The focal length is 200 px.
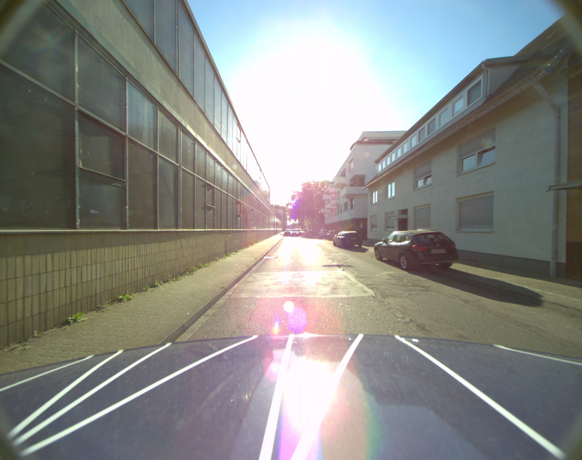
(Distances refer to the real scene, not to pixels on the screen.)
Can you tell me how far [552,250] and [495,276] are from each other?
220cm

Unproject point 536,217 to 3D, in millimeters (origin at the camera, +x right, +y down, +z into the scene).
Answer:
(7947, -481, 6658)

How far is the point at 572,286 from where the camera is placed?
18.8ft

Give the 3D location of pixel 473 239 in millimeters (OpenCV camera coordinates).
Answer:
(8161, 329, 9181)

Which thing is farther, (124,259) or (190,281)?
(190,281)

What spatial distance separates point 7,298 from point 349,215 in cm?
3209

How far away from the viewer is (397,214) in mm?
16125

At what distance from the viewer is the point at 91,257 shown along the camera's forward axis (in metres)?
3.37

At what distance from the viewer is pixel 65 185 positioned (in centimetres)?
304

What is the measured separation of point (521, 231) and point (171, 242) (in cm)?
1138

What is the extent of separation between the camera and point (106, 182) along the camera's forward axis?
3.81 metres

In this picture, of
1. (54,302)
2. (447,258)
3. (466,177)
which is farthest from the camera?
(466,177)

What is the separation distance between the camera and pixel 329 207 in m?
45.9

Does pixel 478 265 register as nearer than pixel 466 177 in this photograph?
Yes

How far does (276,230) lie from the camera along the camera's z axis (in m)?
48.5

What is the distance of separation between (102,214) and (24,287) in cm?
156

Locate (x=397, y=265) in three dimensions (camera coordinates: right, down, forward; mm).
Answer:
(4353, 1363, 8419)

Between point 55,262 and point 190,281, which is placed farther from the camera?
point 190,281

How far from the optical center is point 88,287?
333 cm

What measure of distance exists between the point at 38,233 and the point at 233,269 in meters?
5.75

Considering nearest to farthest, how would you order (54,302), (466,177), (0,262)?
(0,262), (54,302), (466,177)

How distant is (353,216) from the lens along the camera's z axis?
1152 inches

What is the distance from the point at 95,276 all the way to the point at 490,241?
1247 cm
